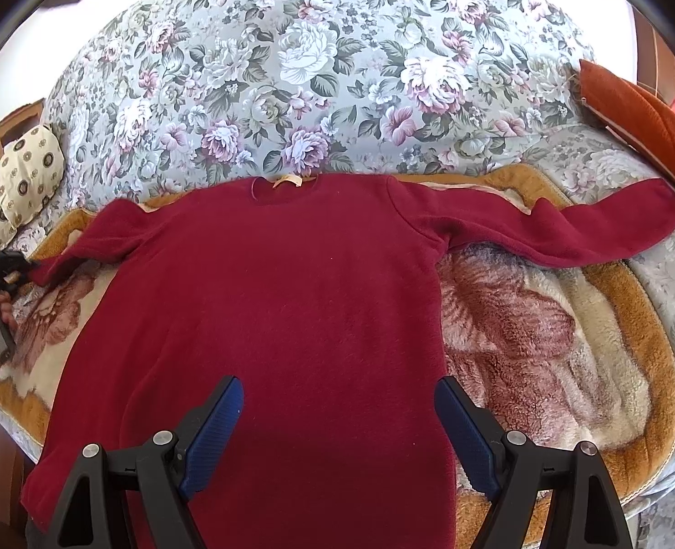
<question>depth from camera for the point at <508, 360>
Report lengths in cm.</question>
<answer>Around 16.2 cm.</answer>
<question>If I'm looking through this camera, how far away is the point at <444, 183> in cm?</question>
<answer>I'd say 39.2 cm.</answer>
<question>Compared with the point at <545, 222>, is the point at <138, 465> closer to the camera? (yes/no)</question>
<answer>yes</answer>
